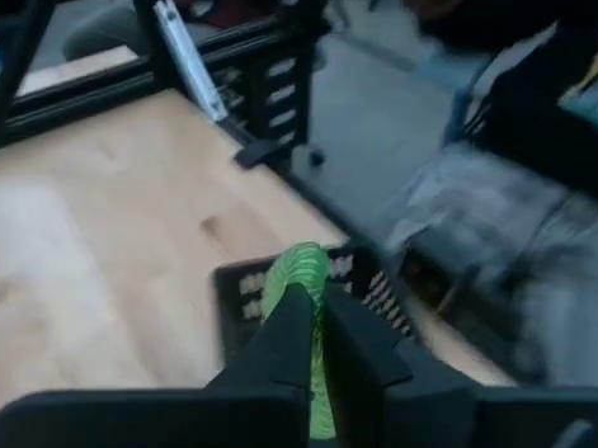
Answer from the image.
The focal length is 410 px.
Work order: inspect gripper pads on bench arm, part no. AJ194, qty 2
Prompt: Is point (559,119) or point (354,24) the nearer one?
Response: point (559,119)

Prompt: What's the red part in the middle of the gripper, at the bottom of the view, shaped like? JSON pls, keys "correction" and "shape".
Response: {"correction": "the part is bright green, not red", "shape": "long and narrow with a rounded top"}

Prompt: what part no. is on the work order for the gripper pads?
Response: AJ194

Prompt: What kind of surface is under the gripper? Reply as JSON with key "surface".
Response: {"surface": "light wood-coloured tabletop"}

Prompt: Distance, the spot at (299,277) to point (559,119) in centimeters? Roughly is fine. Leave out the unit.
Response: 61

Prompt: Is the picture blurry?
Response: Yes, it's blurry.

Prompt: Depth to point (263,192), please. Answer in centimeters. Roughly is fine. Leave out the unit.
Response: 39

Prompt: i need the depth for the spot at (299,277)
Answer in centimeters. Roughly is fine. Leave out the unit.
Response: 11

